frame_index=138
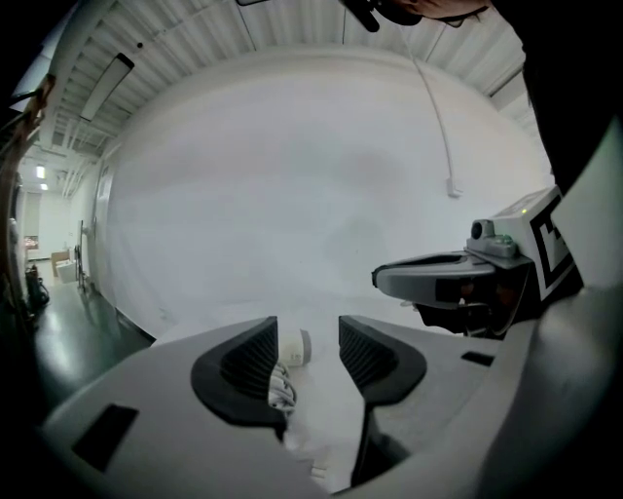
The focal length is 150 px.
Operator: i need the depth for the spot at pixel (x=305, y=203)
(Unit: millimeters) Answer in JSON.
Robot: {"answer_mm": 648}
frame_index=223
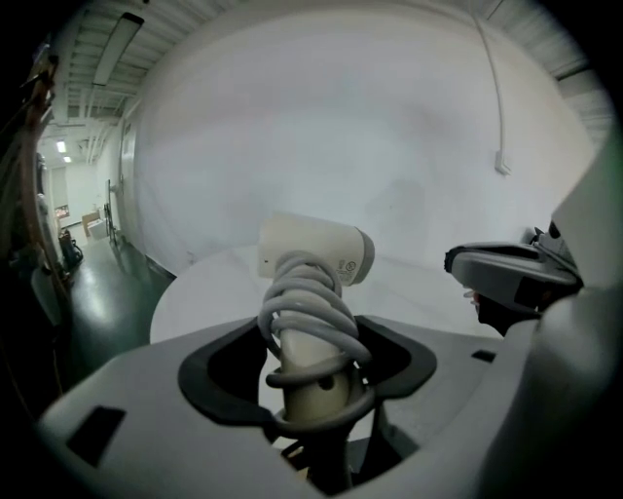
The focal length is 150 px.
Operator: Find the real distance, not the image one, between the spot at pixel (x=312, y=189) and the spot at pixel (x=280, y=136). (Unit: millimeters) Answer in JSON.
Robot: {"answer_mm": 301}
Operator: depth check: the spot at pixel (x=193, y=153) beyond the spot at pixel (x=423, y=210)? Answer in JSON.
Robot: {"answer": true}
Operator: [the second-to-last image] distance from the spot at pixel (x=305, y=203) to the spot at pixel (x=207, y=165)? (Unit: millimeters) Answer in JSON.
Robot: {"answer_mm": 654}
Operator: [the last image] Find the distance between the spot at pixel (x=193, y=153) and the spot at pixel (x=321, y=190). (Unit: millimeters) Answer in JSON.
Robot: {"answer_mm": 906}
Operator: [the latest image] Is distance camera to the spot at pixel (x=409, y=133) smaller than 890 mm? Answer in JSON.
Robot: {"answer": true}
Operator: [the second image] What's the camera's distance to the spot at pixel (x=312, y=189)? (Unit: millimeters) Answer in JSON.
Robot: {"answer_mm": 619}
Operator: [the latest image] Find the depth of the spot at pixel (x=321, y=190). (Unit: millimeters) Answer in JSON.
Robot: {"answer_mm": 610}
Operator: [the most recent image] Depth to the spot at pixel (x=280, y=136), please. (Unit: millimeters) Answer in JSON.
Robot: {"answer_mm": 572}
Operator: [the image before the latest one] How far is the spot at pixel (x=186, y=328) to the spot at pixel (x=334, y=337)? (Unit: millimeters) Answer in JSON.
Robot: {"answer_mm": 975}
